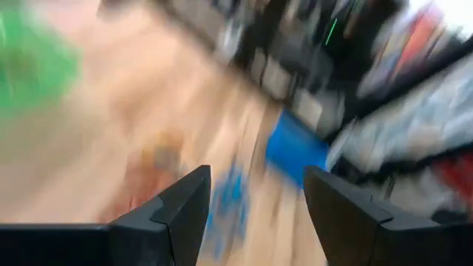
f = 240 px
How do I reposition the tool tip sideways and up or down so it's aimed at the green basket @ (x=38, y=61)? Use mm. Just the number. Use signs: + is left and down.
279, -39

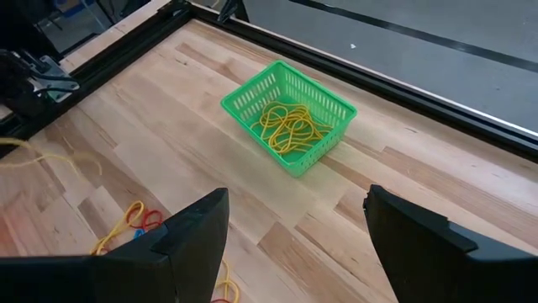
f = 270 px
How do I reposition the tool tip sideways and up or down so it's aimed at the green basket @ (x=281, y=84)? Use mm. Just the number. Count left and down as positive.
0, -5

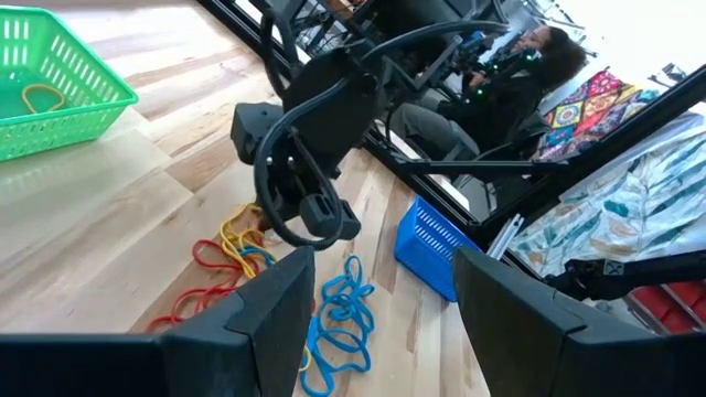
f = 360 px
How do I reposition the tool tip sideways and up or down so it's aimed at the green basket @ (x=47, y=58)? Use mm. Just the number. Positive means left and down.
292, -67

